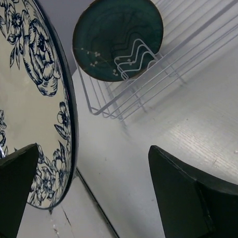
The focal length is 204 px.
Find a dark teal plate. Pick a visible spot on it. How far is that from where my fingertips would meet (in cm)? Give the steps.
Where the fingertips would meet: pixel (92, 149), depth: about 14.9 cm
Dark teal plate: pixel (116, 39), depth: about 46.7 cm
Forward = object depth - fingertip depth = 46.7 - 14.9 = 31.8 cm
Right of the fingertips: about 4.4 cm
Down from the fingertips: about -21.2 cm
Distance = sqrt(forward^2 + right^2 + down^2) = sqrt(31.8^2 + 4.4^2 + (-21.2)^2) = 38.5 cm
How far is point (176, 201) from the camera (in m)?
0.093
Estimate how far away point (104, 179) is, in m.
0.510
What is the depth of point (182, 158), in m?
0.399
